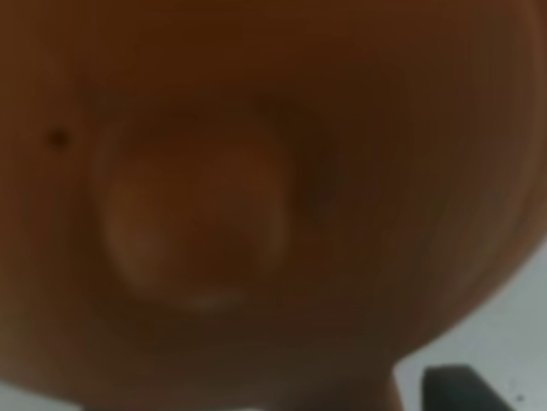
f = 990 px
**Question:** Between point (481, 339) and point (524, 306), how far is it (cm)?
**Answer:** approx. 1.1 centimeters

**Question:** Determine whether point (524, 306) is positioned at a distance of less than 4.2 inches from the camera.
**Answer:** no

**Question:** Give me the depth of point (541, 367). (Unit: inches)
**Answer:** approx. 8.2 inches

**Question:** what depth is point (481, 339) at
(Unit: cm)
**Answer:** approx. 20.0 centimeters

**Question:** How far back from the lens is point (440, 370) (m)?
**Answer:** approx. 0.117 meters

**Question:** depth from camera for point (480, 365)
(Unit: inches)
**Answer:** approx. 8.0 inches

